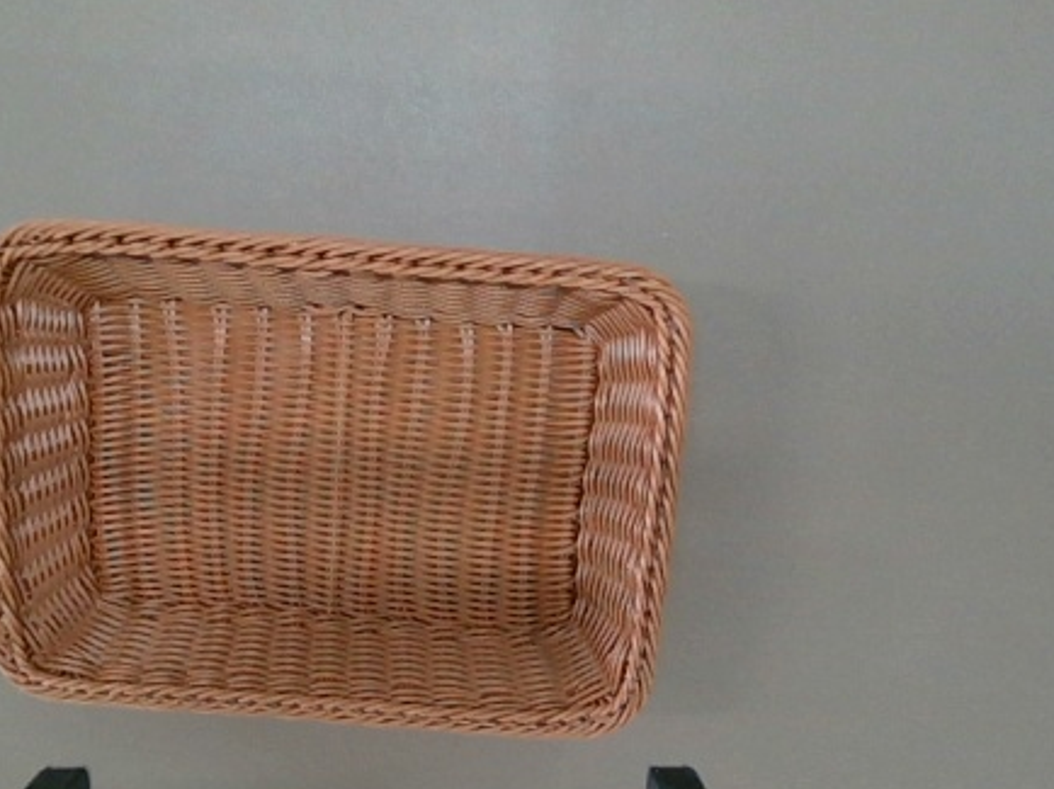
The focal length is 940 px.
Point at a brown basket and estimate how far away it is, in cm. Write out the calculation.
Pixel: (307, 477)
Edge pixels: (301, 715), (337, 241)
Apparent span = √((337 - 301)² + (715 - 241)²) = 475 px
Physical span ≈ 23.9 cm
Distance from the camera = focal length × physical span / apparent span = 940 × 23.9 / 475 = 47.3 cm
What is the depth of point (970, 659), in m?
0.541
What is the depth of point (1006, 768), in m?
0.554
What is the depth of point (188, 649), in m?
0.506
